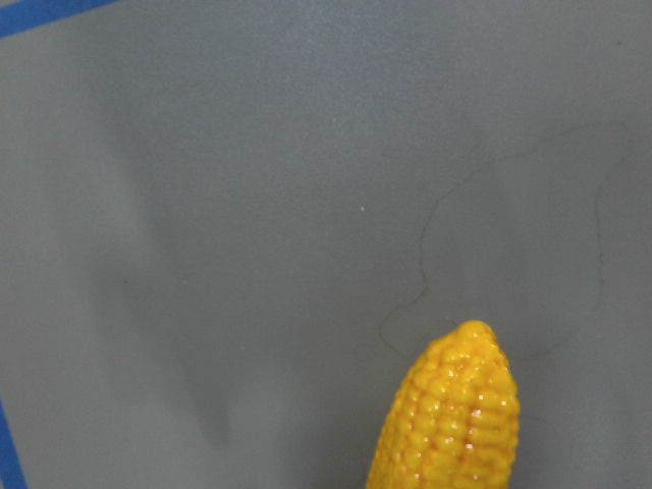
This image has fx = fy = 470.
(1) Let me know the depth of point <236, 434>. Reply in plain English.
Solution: The distance from the camera to point <236, 434> is 17.8 cm.
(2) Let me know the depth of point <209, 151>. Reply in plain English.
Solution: The distance from the camera to point <209, 151> is 16.8 cm.
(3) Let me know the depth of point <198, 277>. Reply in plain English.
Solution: The distance from the camera to point <198, 277> is 17.3 cm.
